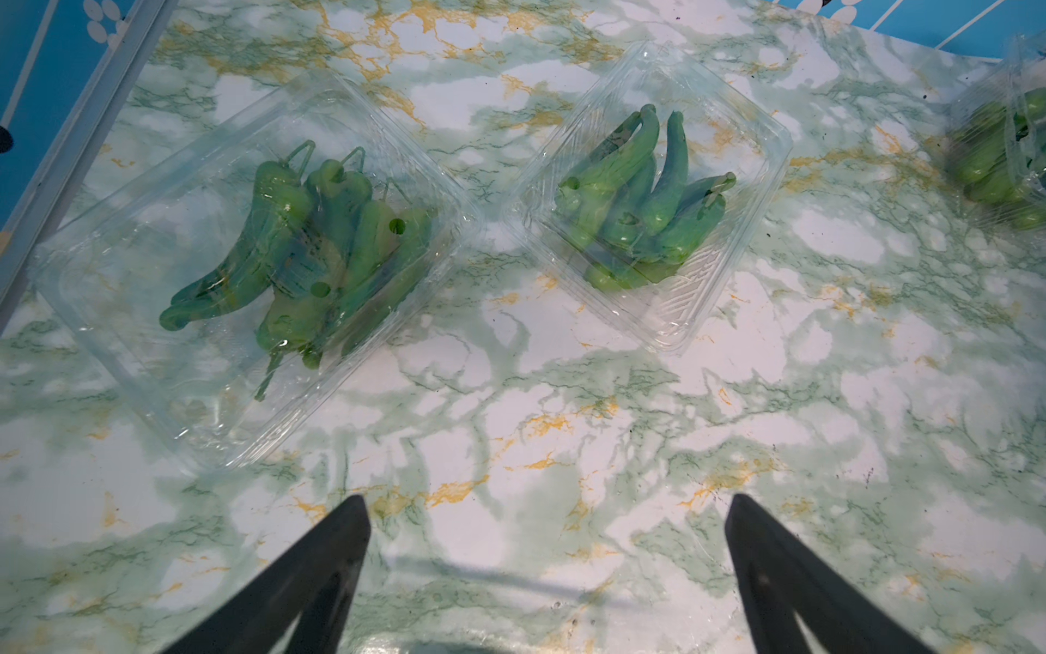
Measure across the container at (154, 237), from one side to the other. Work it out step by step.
Actual span ≈ 18.6 cm
Edge pixels: (177, 152), (355, 368)
Span in pixels = √((355 - 177)² + (368 - 152)²) = 280 px
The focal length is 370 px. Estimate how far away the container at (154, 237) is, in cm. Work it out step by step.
Distance from the camera = focal length × actual span / span in pixels = 370 × 18.6 / 280 = 24.6 cm
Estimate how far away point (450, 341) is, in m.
0.24
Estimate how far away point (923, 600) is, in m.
0.24
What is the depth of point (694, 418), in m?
0.26
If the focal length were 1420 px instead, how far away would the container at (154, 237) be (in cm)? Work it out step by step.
Distance from the camera = focal length × actual span / span in pixels = 1420 × 18.6 / 280 = 94.3 cm
